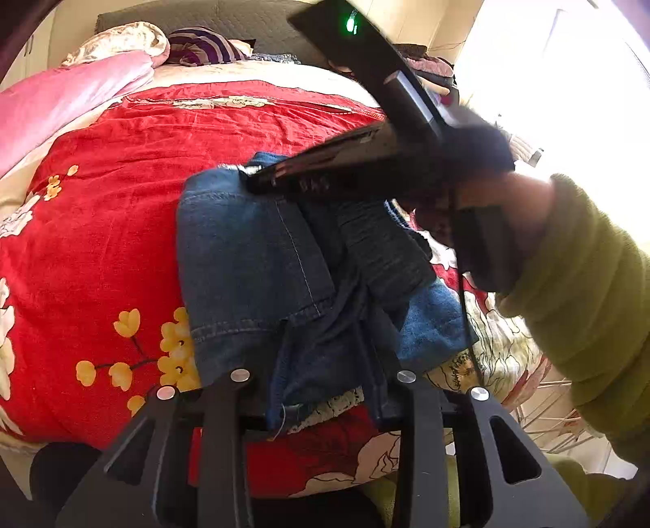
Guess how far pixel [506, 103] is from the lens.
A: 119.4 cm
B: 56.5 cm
A: 119.4 cm
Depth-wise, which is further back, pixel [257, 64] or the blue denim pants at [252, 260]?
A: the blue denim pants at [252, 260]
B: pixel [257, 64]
B: pixel [257, 64]
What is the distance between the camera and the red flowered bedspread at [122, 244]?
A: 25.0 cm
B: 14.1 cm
B: 14.1 cm
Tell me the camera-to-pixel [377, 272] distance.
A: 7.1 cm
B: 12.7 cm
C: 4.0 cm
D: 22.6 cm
B: 12.7 cm
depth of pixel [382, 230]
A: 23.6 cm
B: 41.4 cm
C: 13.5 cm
C: 13.5 cm
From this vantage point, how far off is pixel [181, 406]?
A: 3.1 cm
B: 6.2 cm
B: 6.2 cm
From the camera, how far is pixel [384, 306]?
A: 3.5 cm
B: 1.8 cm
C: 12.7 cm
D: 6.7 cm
C: 12.7 cm
